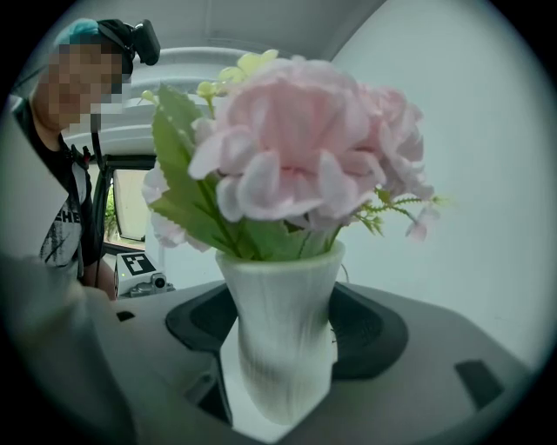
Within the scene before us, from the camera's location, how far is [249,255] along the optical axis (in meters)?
0.062

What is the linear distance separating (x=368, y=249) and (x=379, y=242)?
2.02 inches

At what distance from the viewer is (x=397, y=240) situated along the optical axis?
1.010ft

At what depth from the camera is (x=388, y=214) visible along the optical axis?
0.343m

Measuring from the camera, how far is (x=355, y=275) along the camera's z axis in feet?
1.389

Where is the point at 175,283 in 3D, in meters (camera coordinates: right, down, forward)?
(-0.702, 0.424, 0.680)

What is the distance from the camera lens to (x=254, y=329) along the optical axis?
0.217ft

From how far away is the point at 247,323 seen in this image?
0.068m

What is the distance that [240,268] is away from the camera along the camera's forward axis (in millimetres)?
58

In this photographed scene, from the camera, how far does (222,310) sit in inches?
2.60

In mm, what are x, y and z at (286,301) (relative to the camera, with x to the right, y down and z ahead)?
(3, 40, 58)

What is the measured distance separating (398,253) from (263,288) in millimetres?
427

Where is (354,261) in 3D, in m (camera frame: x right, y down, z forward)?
(0.273, 0.155, 0.443)

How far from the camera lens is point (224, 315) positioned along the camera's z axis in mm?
67
